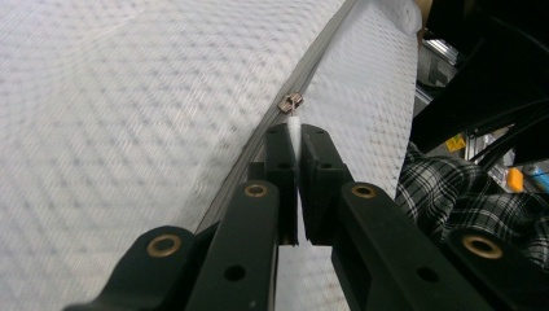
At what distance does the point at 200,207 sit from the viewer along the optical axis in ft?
0.45

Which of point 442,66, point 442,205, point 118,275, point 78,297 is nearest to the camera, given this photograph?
point 118,275

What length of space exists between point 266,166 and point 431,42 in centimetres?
171.2

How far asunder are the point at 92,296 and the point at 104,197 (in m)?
0.04

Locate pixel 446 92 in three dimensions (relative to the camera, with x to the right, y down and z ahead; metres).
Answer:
(0.242, -0.089, 0.394)

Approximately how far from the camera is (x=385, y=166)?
0.18 m

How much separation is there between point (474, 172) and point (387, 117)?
205 mm

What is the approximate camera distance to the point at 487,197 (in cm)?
31.0

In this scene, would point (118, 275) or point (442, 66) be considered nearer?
point (118, 275)

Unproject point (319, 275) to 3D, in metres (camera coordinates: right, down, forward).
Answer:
(0.023, 0.062, 0.146)

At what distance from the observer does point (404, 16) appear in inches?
8.93

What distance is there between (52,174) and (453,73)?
1.71m

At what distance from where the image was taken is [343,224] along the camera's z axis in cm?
7.6

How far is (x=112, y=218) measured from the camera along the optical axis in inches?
4.70

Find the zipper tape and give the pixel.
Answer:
(324,49)

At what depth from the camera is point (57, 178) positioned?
116 millimetres

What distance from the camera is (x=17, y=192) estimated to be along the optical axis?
10.9 centimetres

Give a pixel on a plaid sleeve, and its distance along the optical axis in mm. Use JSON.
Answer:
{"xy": [453, 195], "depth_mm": 281}

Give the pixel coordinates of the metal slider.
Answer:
(290,101)

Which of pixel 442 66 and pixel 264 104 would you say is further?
pixel 442 66
